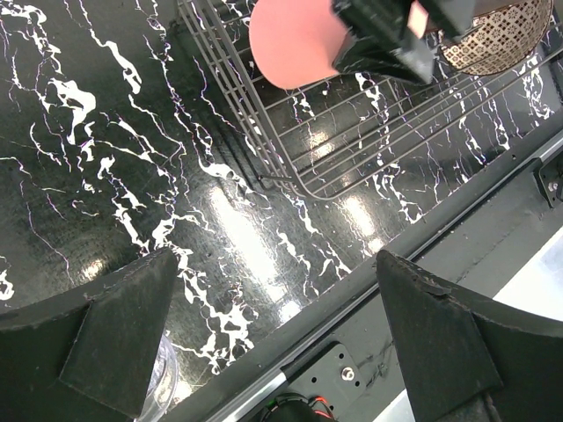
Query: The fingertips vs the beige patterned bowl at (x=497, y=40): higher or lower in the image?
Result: lower
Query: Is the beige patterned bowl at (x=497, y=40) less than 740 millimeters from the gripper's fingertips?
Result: yes
